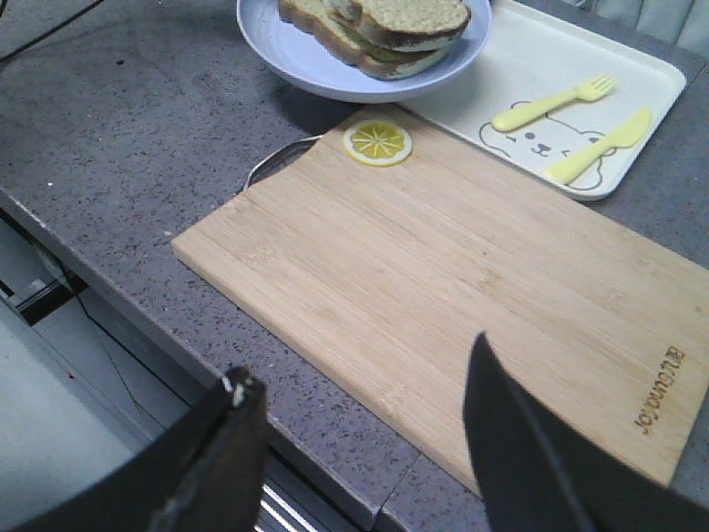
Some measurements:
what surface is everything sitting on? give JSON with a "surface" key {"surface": "speckled grey countertop"}
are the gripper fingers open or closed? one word Open
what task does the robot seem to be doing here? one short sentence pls It seems to be preparing or serving a sandwich using the sliced bread.
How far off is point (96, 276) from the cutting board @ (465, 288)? 254 mm.
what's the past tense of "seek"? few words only It's "sought"
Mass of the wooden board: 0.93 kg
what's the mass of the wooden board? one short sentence The wooden board has a mass of 0.93 kg.
